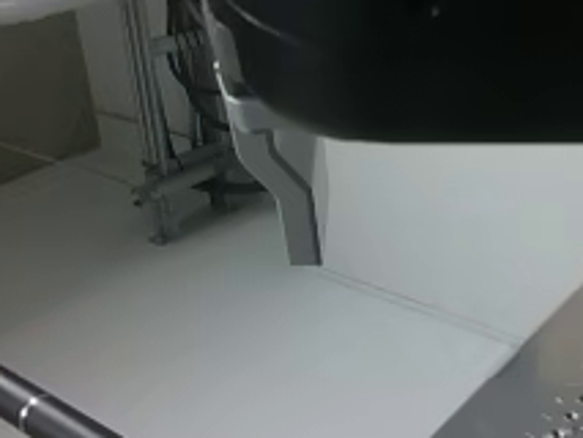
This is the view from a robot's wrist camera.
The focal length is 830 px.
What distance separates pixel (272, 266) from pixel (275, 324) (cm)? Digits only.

25.1

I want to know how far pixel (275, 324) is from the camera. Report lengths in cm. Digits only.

181.5

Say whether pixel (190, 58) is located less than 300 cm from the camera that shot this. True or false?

True.

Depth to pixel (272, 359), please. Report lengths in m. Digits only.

1.700

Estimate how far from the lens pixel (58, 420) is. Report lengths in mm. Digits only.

583

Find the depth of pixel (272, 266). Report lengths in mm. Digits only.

2039

